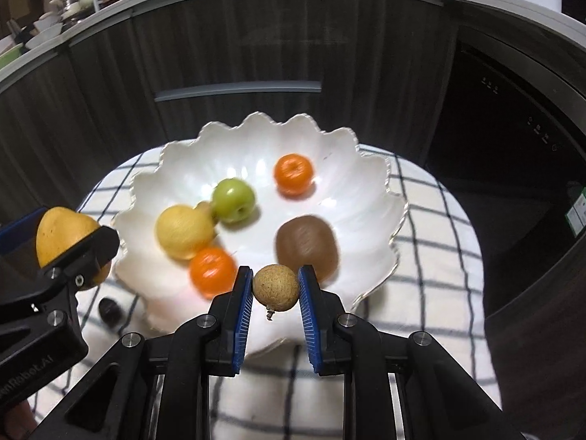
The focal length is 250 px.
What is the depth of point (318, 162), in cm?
31.4
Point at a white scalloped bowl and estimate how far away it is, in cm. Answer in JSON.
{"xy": [369, 179], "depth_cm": 25.6}
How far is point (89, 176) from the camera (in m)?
0.912
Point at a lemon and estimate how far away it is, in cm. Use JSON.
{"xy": [183, 232], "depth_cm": 22.4}
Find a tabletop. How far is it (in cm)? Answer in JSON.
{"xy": [426, 212], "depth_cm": 28.1}
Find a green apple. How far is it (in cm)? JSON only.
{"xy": [232, 200], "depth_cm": 25.5}
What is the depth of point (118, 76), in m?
0.714
